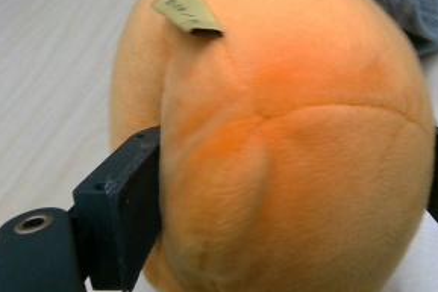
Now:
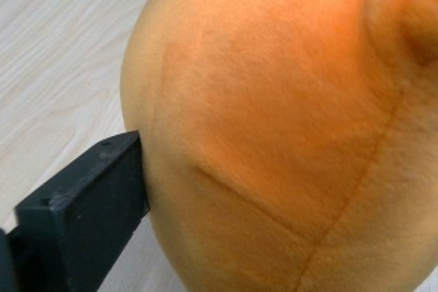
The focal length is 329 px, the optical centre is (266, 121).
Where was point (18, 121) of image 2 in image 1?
[73, 141]
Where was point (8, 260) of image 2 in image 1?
on the gripper
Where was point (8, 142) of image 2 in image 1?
[68, 159]
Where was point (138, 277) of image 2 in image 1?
hidden
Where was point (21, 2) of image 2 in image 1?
[57, 41]
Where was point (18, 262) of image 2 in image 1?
on the gripper
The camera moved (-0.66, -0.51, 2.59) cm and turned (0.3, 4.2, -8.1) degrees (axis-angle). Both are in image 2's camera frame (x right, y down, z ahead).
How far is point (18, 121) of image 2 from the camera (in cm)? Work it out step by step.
In image 1: (73, 141)
Lens distortion: small
With the camera's turn undone = (73, 141) rotated by (-0.3, -4.2, 8.1) degrees = (38, 113)
Disparity in x = 38 - 18 = 20 px
Pixels from centre = 38 - 266 = -228 px
Depth = (focal length * move right - pixels from centre * move ahead) / disparity = (329 * (-0.66) - (-228) * 2.59) / 20 = (-217.14 - (-590.52)) / 20 = 373.38 / 20 = 18.7 cm
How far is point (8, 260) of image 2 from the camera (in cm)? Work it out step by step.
In image 1: it moves with the camera, so can't triangulate
Estimated depth ~ 5.0 cm
